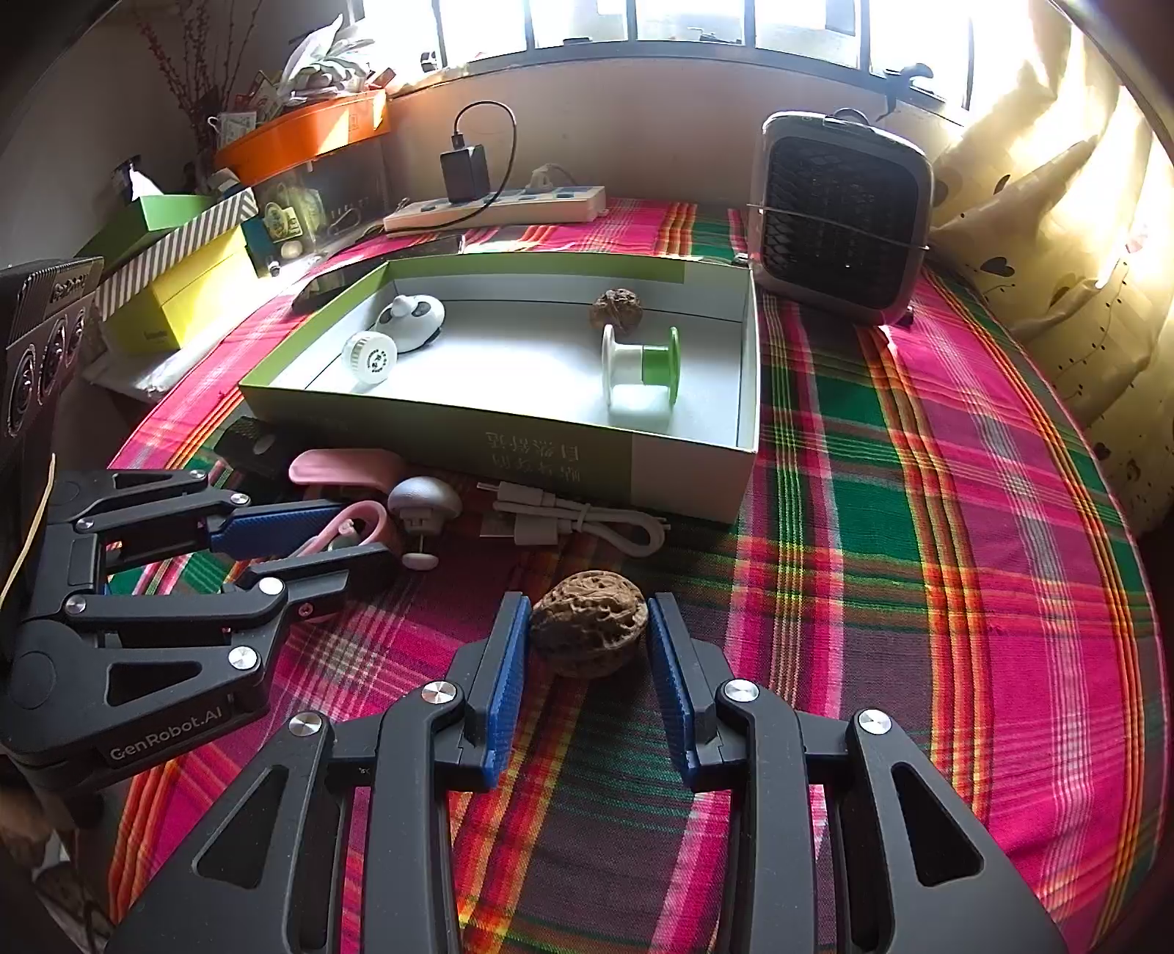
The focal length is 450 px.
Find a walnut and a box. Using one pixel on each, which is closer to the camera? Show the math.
Walnut: at (588, 624), depth ≈ 10.6 cm
Box: at (515, 379), depth ≈ 21.2 cm
Depths: 10.6 < 21.2
Closer: walnut
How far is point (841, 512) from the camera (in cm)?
15.1
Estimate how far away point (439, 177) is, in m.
0.535
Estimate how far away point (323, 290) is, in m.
0.315
